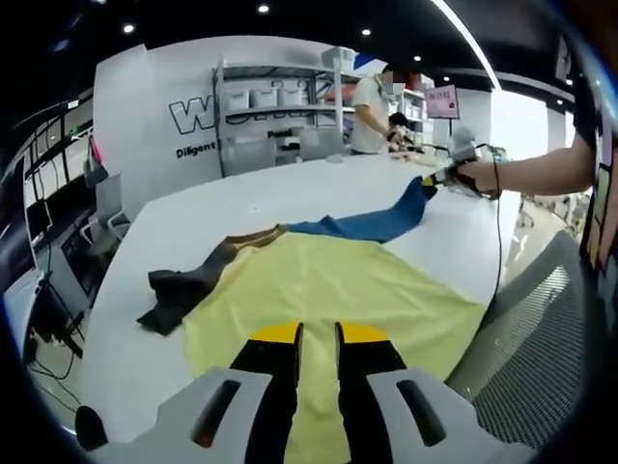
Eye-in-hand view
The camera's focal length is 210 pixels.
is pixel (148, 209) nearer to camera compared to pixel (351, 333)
no

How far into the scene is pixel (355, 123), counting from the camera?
~1.469 m

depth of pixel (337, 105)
~2.288 m

